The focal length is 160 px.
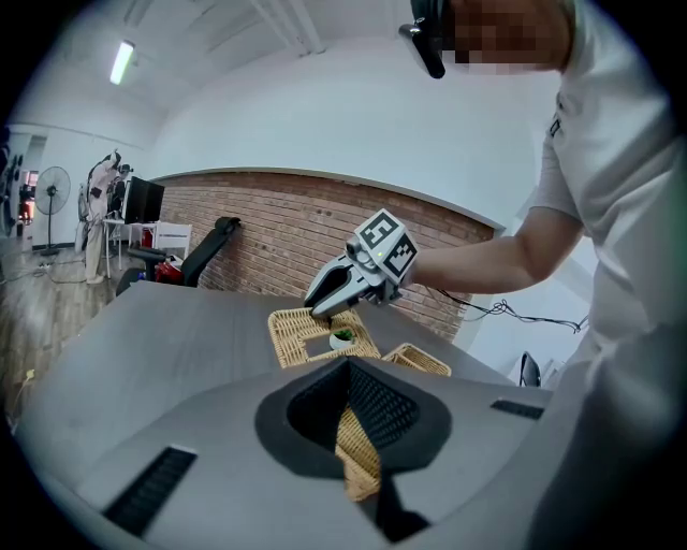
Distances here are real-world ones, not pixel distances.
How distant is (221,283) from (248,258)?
47.3cm

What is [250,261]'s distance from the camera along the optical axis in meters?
1.253

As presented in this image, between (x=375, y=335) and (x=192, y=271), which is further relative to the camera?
(x=192, y=271)

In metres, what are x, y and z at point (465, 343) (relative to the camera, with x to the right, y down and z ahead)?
(0.727, 0.408, 0.795)

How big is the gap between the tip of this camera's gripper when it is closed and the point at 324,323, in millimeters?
148

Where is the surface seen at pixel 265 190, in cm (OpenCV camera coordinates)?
(-62.8, -68.1, 114.8)

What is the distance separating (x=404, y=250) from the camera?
0.778 ft

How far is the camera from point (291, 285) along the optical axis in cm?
118.3

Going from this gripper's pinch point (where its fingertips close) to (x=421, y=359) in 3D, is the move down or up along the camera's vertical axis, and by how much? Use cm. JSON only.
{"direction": "down", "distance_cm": 15.0}

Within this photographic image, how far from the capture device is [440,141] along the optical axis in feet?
2.293

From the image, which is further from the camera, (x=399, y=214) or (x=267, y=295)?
(x=399, y=214)

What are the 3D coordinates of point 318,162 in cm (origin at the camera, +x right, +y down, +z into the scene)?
(-15.8, -70.2, 88.8)

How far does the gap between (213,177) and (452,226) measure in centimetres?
223.4

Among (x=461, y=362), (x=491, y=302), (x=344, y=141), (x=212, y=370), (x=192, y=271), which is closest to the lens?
(x=212, y=370)

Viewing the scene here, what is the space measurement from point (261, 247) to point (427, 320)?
1339 millimetres

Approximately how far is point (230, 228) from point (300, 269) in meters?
0.698

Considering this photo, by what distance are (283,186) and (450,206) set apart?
1.144 meters

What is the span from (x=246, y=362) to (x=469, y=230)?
4.036 ft

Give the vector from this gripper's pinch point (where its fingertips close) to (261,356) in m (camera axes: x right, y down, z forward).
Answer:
(-0.193, 0.130, 0.211)

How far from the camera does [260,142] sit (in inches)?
38.16

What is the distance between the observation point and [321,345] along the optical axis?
0.416m

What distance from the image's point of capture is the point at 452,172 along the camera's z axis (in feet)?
2.343

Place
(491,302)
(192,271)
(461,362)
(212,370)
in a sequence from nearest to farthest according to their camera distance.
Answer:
(212,370) < (461,362) < (491,302) < (192,271)

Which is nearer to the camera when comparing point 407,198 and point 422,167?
point 422,167

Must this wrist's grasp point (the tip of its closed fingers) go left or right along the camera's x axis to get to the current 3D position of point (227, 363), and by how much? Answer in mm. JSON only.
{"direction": "left", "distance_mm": 246}

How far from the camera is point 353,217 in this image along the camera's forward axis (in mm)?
1020

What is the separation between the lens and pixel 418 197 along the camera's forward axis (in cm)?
83.5
